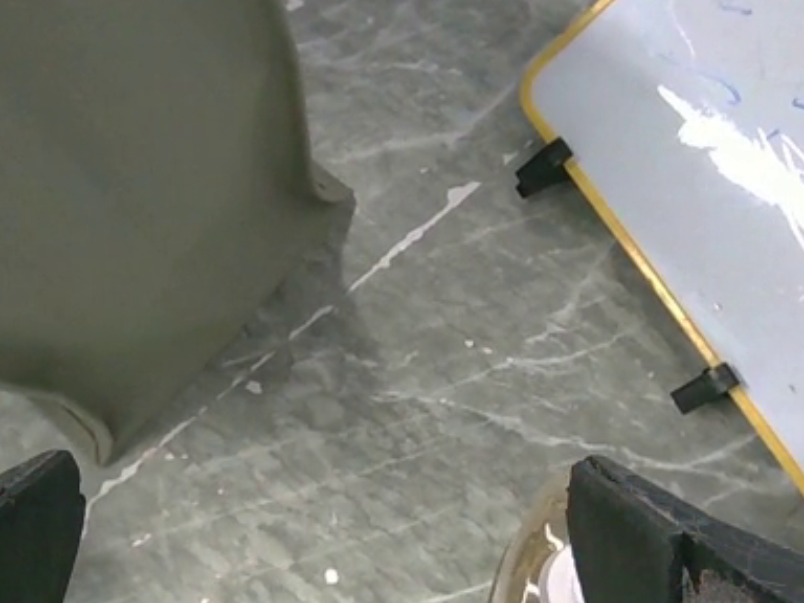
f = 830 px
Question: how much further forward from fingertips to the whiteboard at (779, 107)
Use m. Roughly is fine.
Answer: 0.26

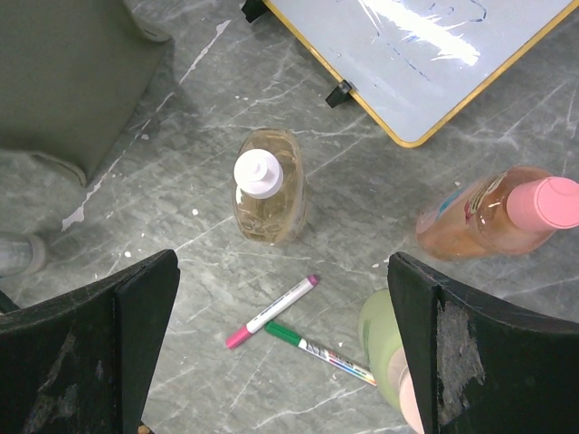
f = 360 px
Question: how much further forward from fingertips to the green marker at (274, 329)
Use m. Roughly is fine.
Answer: 0.07

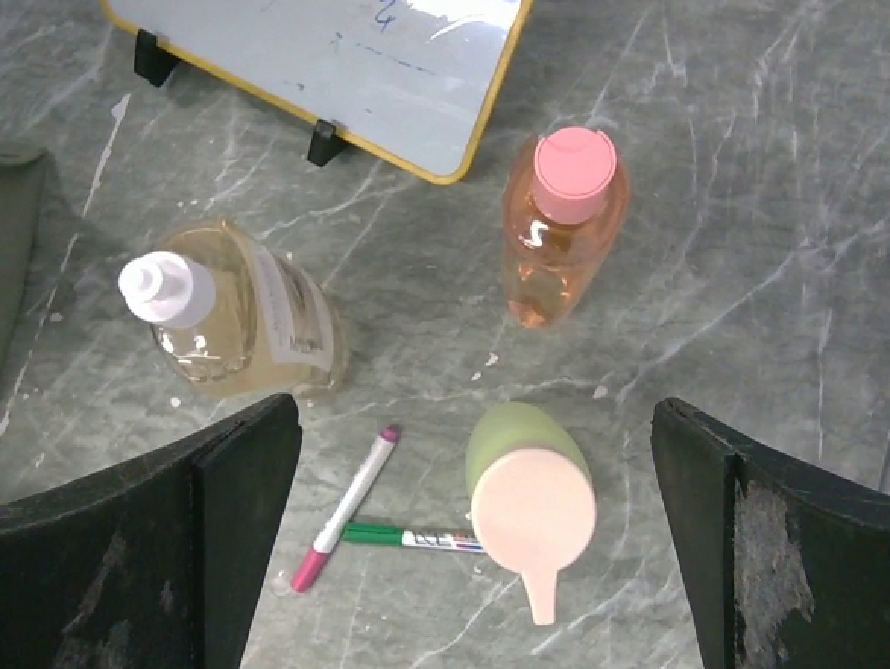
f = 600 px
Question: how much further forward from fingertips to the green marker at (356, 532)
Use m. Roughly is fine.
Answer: 0.07

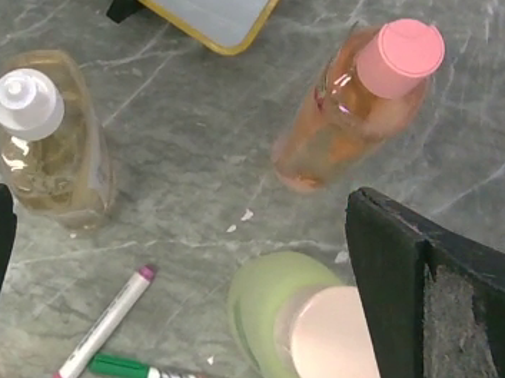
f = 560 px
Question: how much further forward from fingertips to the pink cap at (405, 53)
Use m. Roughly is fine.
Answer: 0.10

